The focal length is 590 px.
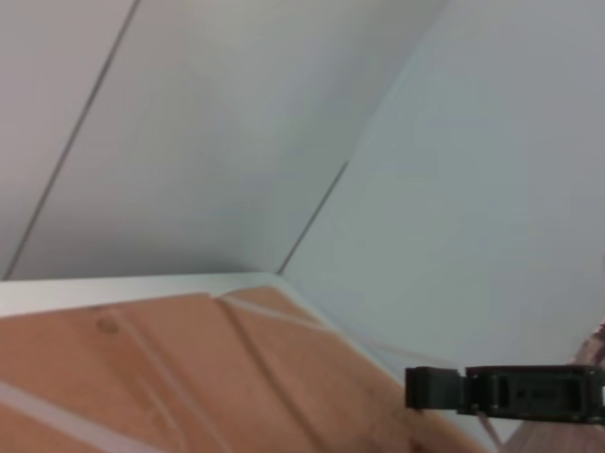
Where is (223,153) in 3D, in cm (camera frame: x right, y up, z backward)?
(-10.5, 9.8, -78.7)

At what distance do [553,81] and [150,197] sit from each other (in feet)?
1.836

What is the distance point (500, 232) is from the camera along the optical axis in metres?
0.831

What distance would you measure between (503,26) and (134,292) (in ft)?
2.052

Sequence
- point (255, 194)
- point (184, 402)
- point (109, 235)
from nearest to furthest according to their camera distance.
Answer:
point (184, 402) → point (109, 235) → point (255, 194)

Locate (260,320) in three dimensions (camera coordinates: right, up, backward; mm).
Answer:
(-55, -124, -775)

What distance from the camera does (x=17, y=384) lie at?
1.469 feet

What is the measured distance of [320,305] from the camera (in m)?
0.981

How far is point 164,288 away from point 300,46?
0.357 meters

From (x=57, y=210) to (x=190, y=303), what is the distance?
0.612ft

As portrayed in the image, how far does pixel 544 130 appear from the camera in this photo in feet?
2.657

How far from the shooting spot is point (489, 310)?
830 millimetres

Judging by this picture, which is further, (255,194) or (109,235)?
(255,194)

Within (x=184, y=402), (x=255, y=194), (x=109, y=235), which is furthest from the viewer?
(x=255, y=194)

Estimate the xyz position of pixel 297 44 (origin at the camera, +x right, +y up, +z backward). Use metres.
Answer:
(-0.007, 0.235, -0.765)

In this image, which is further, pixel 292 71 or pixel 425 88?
pixel 425 88

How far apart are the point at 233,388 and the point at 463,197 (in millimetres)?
455

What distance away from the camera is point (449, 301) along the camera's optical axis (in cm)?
86.2

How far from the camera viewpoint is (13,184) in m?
0.624

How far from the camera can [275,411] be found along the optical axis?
23.54 inches

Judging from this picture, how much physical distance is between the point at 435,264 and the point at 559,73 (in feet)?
1.017

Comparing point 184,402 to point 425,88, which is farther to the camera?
point 425,88

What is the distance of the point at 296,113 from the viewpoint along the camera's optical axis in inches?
32.76
